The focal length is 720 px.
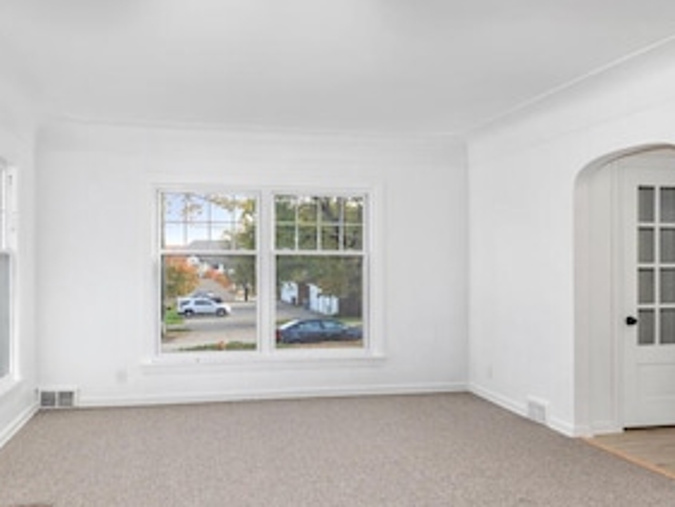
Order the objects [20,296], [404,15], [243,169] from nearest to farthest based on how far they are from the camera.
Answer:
[404,15], [20,296], [243,169]

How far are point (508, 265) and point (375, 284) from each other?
1.30 meters

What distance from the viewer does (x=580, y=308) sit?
5365 millimetres

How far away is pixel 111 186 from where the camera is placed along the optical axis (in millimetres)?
6358

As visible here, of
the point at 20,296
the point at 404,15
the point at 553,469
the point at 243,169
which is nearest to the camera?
the point at 404,15

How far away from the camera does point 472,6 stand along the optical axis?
3.47 metres

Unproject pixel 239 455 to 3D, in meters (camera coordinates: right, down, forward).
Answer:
(-0.67, 1.36, 4.81)

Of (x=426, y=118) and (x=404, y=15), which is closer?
(x=404, y=15)

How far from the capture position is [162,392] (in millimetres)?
6463

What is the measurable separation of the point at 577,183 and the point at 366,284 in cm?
239

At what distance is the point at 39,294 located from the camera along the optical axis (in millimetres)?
6181

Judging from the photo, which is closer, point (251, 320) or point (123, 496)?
point (123, 496)

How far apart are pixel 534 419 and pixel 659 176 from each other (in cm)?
215

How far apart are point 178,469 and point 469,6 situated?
10.4 feet

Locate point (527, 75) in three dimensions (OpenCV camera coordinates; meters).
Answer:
(1.23, -1.16, 4.75)

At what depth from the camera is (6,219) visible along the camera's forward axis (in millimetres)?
5307

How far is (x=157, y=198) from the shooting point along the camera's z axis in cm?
650

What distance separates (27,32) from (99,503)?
2.56 metres

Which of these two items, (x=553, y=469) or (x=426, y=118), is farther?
(x=426, y=118)

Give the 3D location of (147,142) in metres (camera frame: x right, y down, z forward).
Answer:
(-1.71, -0.99, 6.43)

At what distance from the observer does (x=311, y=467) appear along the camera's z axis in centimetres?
454

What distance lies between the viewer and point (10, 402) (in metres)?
5.30

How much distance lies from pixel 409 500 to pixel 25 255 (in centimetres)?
367
